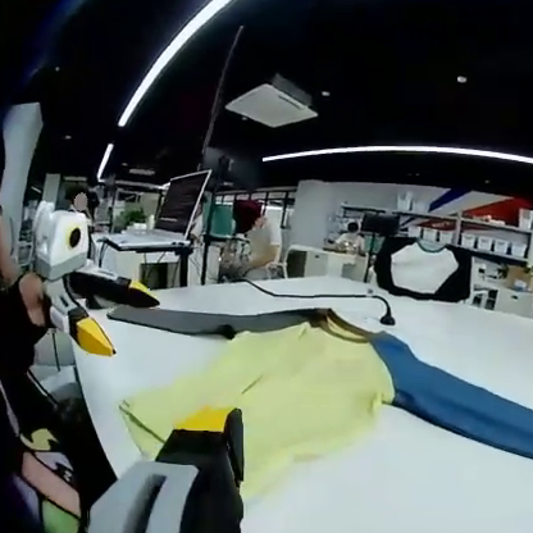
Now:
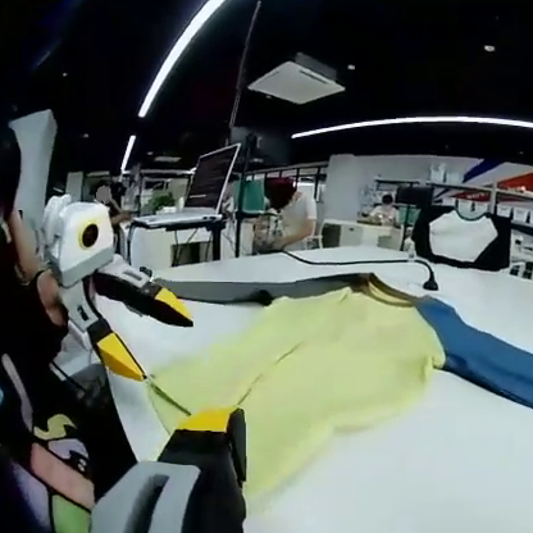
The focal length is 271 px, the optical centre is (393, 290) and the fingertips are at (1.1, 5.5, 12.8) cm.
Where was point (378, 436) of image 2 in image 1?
[331, 464]
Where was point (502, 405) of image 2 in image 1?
[449, 438]
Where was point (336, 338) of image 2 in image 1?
[296, 371]
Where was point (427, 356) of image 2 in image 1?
[377, 392]
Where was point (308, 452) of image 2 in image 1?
[269, 477]
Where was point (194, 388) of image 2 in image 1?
[165, 416]
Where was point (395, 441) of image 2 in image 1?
[346, 469]
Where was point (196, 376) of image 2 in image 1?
[167, 403]
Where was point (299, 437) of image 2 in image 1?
[260, 464]
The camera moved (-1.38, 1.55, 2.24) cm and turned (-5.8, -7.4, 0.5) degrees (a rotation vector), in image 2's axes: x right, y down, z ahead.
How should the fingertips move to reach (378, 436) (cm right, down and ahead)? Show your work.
In image 1: (331, 464)
Lens distortion: too large to triangulate
Estimated depth ≈ 17.5 cm
Right of the camera ≈ -1.1 cm
Down from the camera ≈ 10.5 cm
From the fingertips = (right, down, depth) - fingertips = (-1.1, 10.5, 17.5) - (1.1, 5.5, 12.8) = (-2.2, 5.0, 4.7) cm
Between the fingers? no
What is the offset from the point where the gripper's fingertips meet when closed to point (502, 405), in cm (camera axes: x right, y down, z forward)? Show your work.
In image 1: (449, 438)
Lens distortion: too large to triangulate
Estimated depth ≈ 22.4 cm
Right of the camera ≈ 10.3 cm
Down from the camera ≈ 10.8 cm
From the fingertips = (right, down, depth) - fingertips = (10.3, 10.8, 22.4) - (1.1, 5.5, 12.8) = (9.2, 5.3, 9.6) cm
Between the fingers? no
